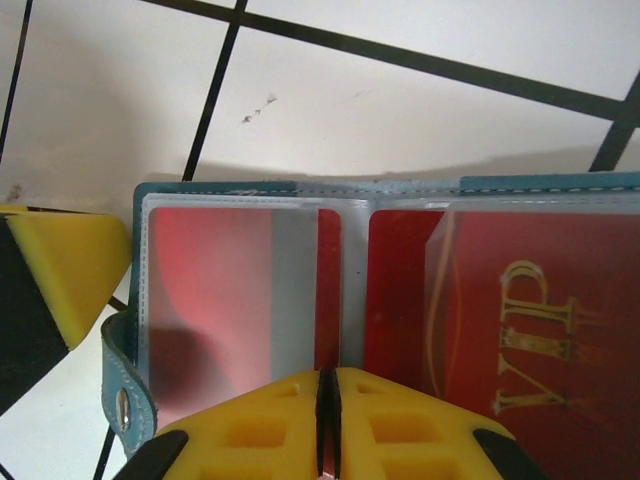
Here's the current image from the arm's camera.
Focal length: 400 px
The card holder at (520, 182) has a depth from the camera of 3 in.
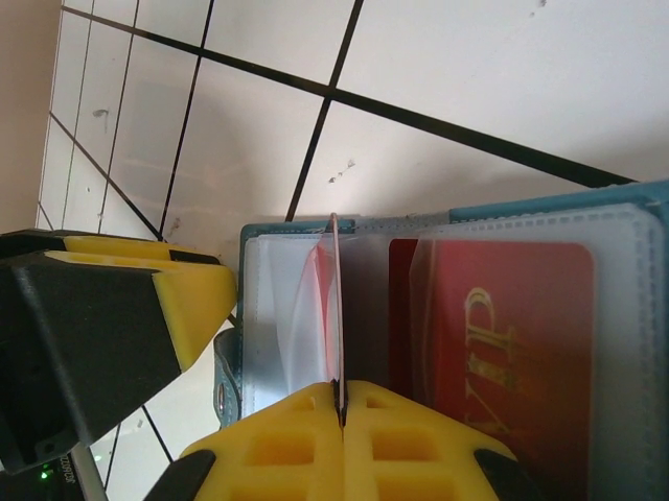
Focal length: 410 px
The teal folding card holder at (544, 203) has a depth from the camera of 3 in.
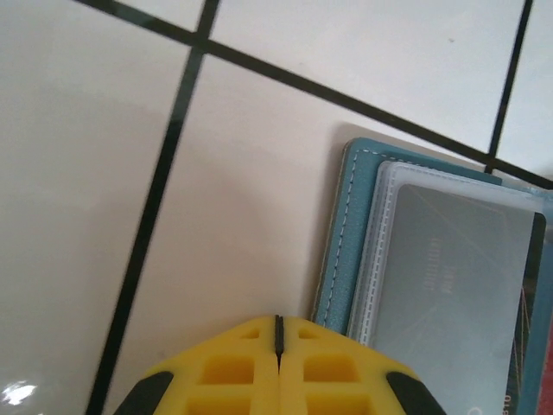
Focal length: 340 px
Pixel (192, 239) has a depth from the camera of 3 in.
